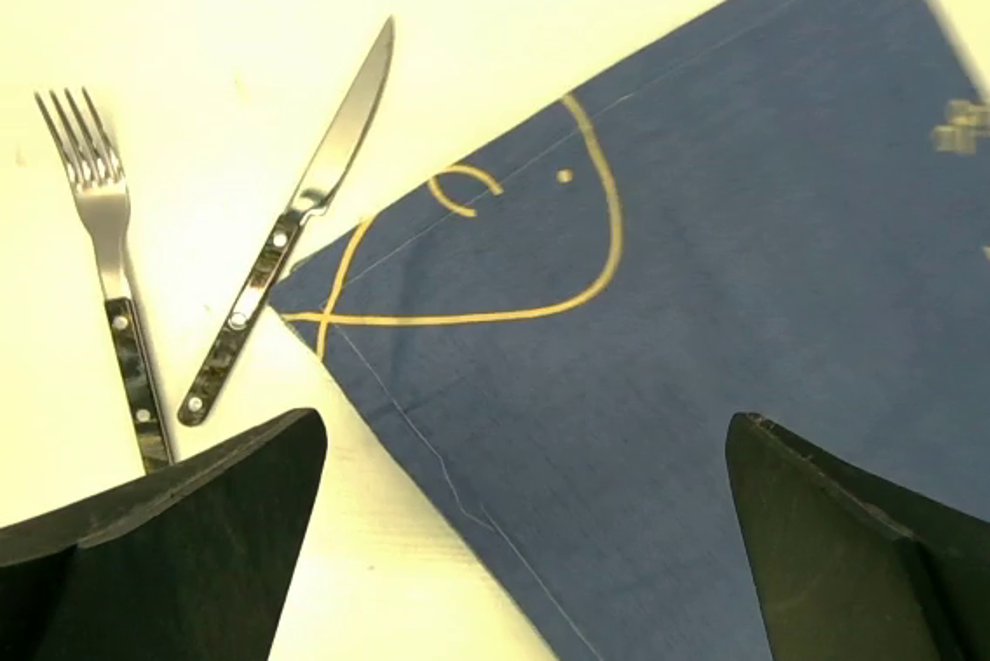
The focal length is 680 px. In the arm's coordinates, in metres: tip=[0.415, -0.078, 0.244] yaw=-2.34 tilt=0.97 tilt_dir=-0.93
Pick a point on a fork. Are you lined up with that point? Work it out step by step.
Fork: at (119, 293)
Going straight down, the gripper lands at: (446, 404)
Offset right in the image ≈ -0.160 m
Offset up in the image ≈ 0.054 m
Image right, in the arm's axes = (cos(yaw), sin(yaw)) = (cos(-2.34), sin(-2.34)) = (-0.696, -0.718)
Image up, in the arm's axes = (-sin(yaw), cos(yaw)) = (0.718, -0.696)
Move = offset right × image right + offset up × image up = -0.160 × (-0.696, -0.718) + 0.054 × (0.718, -0.696) = (0.150, 0.077) m
New position = tip + move = (0.415, -0.078) + (0.150, 0.077) = (0.565, -0.001) m
Length of the move = √(0.150² + 0.077²) = 0.169 m
Lined up (within 0.02 m)? 0.169 ≥ 0.02, so no
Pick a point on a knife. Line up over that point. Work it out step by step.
Knife: at (295, 231)
Going straight down, the gripper lands at: (446, 404)
Offset right in the image ≈ -0.078 m
Offset up in the image ≈ 0.088 m
Image right, in the arm's axes = (cos(yaw), sin(yaw)) = (cos(-2.34), sin(-2.34)) = (-0.696, -0.718)
Image up, in the arm's axes = (-sin(yaw), cos(yaw)) = (0.718, -0.696)
Move = offset right × image right + offset up × image up = -0.078 × (-0.696, -0.718) + 0.088 × (0.718, -0.696) = (0.117, -0.005) m
New position = tip + move = (0.415, -0.078) + (0.117, -0.005) = (0.532, -0.083) m
Length of the move = √(0.117² + (-0.005)²) = 0.117 m
Already lined up (within 0.02 m)? 0.117 ≥ 0.02, so no
